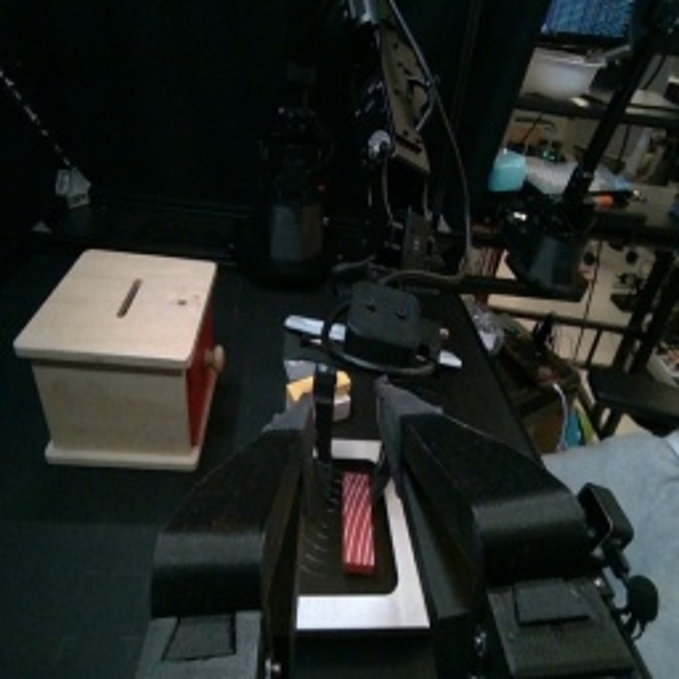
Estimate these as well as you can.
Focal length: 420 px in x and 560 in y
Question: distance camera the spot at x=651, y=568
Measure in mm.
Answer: 397 mm

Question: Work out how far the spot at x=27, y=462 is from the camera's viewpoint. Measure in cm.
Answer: 39.4 cm

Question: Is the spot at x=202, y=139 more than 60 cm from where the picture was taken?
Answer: yes

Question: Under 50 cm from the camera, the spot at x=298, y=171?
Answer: no

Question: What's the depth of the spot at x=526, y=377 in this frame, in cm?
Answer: 87.2 cm

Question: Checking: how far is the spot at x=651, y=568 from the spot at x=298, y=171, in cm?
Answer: 58.1 cm

